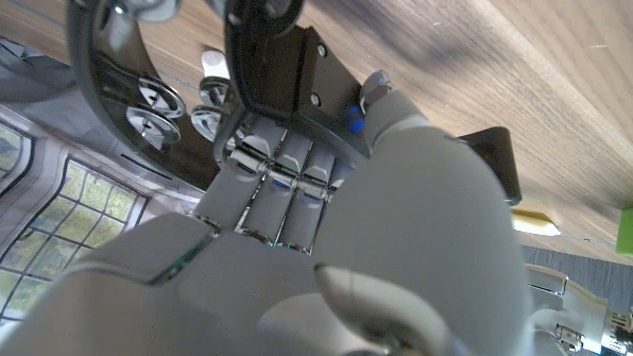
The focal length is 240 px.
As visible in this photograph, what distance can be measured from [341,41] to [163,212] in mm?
591

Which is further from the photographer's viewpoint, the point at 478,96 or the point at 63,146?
the point at 63,146

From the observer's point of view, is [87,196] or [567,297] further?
[87,196]

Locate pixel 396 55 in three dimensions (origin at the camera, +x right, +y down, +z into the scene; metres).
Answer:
(0.064, -0.090, 0.195)

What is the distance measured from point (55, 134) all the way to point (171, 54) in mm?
408

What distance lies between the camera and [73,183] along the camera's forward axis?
1.684 feet

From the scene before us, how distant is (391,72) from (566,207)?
37.7 cm

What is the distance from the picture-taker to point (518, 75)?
176 mm

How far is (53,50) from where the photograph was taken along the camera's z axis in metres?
0.467

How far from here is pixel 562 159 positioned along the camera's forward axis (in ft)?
0.838

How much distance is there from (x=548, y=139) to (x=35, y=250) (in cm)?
83.0

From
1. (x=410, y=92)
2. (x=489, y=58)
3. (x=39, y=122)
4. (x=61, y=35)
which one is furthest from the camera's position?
(x=39, y=122)

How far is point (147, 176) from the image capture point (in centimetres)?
58.9

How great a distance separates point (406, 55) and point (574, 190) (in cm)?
30.6

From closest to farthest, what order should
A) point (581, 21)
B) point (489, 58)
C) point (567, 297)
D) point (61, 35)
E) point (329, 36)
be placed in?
point (581, 21)
point (489, 58)
point (329, 36)
point (567, 297)
point (61, 35)

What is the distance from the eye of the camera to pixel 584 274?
1.384 metres

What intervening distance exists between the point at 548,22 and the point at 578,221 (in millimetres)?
443

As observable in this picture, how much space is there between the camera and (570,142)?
0.225 metres

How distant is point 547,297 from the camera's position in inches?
12.45

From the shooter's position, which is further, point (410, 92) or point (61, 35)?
point (61, 35)

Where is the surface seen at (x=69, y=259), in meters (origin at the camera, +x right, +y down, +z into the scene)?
(-0.514, 0.158, 0.473)

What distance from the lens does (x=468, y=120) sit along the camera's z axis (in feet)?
0.800

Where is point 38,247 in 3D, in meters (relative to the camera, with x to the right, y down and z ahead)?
(-0.559, 0.129, 0.458)
